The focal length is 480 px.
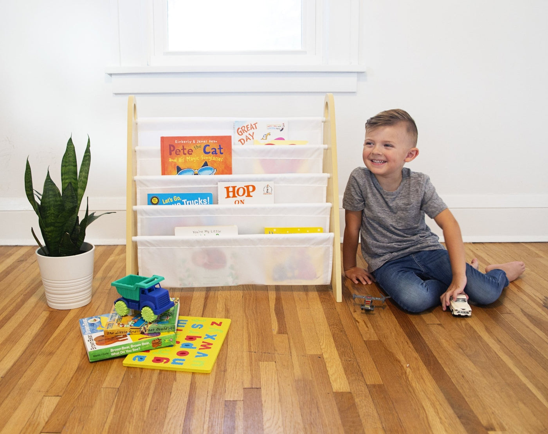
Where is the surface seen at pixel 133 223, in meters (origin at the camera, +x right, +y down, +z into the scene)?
(-0.44, 0.02, 1.50)

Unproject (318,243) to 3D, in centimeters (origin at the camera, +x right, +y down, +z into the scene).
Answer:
(14, 8, 149)

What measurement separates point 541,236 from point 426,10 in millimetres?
1126

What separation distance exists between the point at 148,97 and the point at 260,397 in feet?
4.60

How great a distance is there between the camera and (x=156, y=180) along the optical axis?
1502 millimetres

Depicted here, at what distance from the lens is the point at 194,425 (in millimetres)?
919

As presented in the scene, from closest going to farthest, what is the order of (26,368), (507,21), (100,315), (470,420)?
1. (470,420)
2. (26,368)
3. (100,315)
4. (507,21)

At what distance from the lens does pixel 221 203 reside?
4.99ft

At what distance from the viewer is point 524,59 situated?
2.02 m

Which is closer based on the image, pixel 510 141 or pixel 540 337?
pixel 540 337

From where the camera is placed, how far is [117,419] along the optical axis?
0.93 meters

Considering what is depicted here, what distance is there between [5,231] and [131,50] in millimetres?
954

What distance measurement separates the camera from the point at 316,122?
1.61 m

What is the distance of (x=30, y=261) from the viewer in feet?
6.08

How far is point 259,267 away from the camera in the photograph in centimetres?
151

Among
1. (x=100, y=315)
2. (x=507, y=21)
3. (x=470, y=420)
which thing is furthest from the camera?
(x=507, y=21)

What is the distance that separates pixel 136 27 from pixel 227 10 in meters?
0.38

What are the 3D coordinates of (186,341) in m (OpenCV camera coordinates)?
(-0.22, 0.32, 1.22)

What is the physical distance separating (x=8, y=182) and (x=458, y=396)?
1.92m

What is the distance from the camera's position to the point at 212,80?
196cm

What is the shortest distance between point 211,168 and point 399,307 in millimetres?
728

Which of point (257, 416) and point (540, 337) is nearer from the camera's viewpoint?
point (257, 416)

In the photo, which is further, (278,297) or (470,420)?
(278,297)
